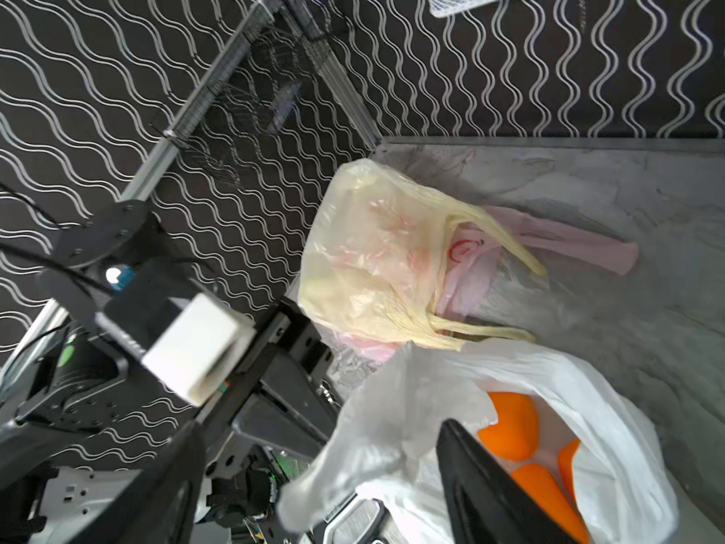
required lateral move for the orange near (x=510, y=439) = right
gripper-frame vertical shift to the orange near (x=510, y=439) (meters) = down: 0.236
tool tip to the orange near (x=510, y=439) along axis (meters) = 0.171
